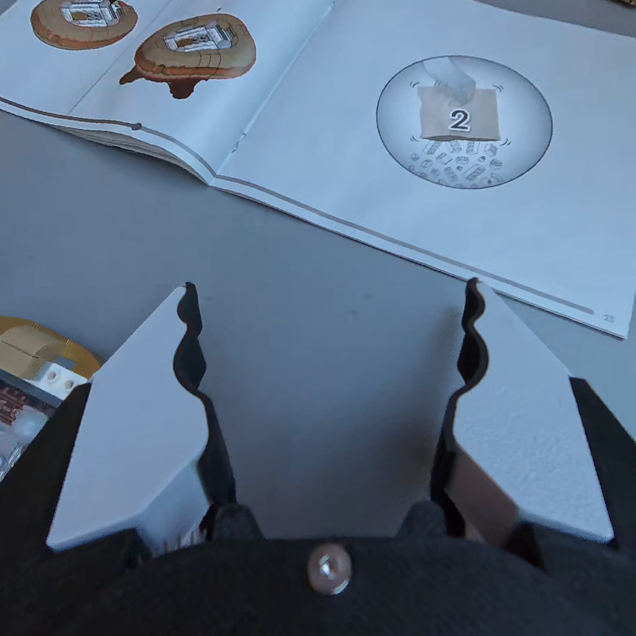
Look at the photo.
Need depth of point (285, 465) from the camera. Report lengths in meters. 0.142 m
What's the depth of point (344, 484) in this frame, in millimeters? 138 mm
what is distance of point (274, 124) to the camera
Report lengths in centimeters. 19.5 cm
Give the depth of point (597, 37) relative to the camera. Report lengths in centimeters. 19.6 cm
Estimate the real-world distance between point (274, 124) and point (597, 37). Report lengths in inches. 7.3 in
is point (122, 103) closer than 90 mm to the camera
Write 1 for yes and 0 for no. 0
